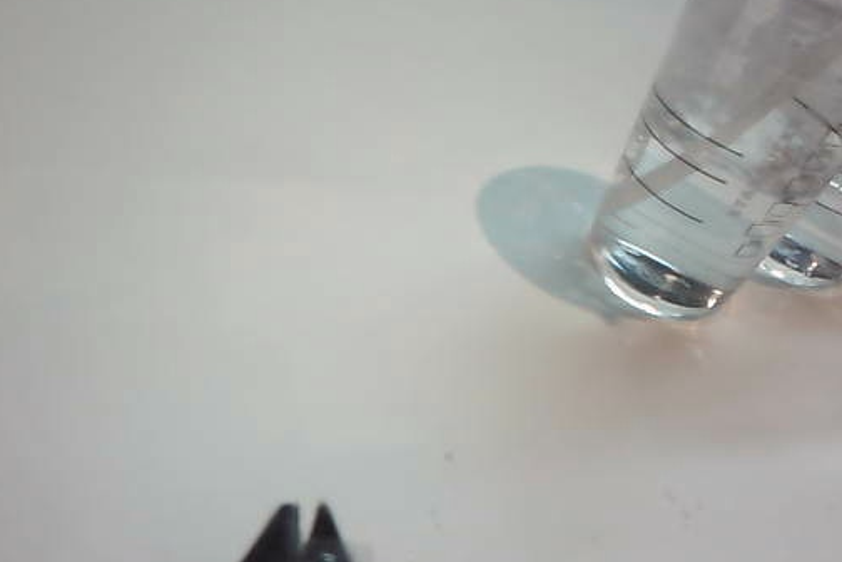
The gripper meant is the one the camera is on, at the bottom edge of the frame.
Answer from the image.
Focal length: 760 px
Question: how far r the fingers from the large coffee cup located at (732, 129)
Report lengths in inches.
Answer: 8.0 in

